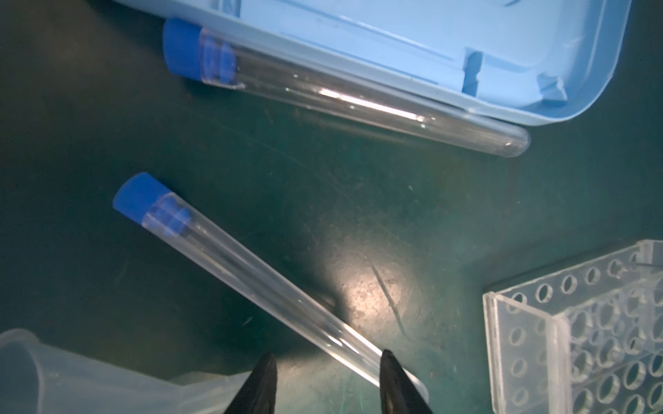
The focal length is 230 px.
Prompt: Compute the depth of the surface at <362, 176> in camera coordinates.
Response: approximately 108 millimeters

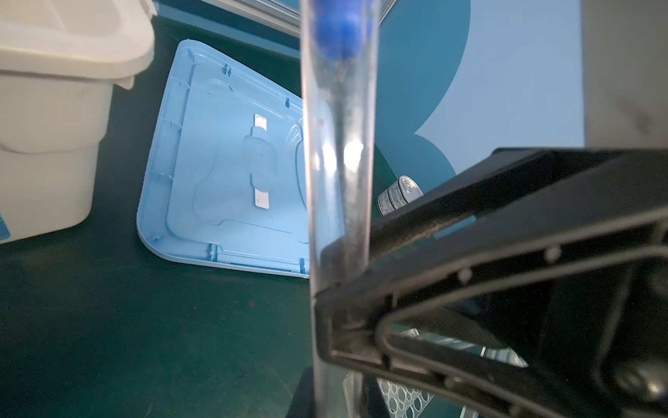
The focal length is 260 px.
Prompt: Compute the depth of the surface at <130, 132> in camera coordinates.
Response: approximately 279 millimeters

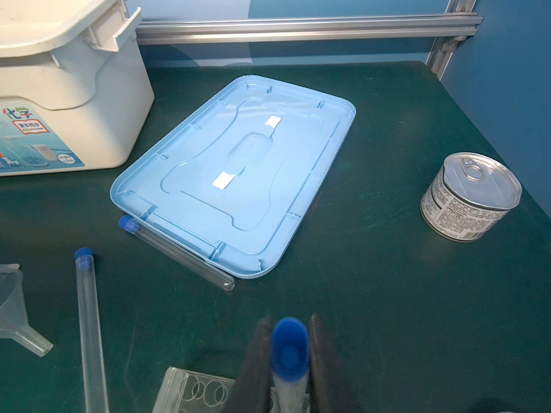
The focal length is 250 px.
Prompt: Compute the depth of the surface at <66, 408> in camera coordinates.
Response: approximately 217 millimeters

